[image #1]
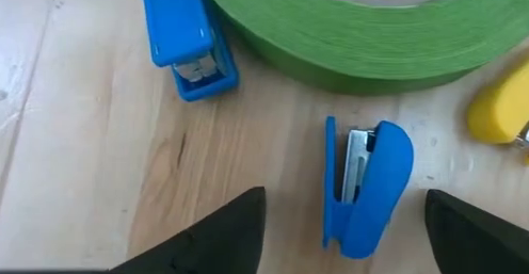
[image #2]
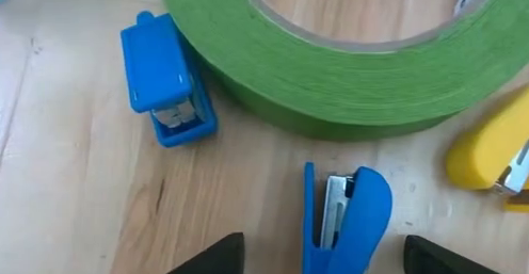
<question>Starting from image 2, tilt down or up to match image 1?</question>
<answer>Down.</answer>
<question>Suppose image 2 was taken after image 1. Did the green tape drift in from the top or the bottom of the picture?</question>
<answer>The top.</answer>
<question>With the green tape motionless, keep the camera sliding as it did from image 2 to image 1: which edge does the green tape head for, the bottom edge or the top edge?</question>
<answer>The top edge.</answer>
